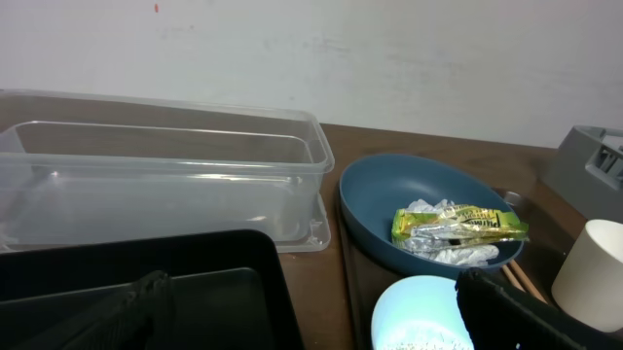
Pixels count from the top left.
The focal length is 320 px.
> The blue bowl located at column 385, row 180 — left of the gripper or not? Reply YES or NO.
NO
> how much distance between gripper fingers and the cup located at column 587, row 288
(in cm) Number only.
31.1
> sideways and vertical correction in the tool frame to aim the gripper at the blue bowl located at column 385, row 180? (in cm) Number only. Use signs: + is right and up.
[9.7, -12.2]
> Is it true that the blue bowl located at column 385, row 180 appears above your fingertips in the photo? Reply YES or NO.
YES
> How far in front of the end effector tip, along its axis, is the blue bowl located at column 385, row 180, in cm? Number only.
31.1
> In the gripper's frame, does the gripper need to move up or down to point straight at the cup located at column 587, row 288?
down
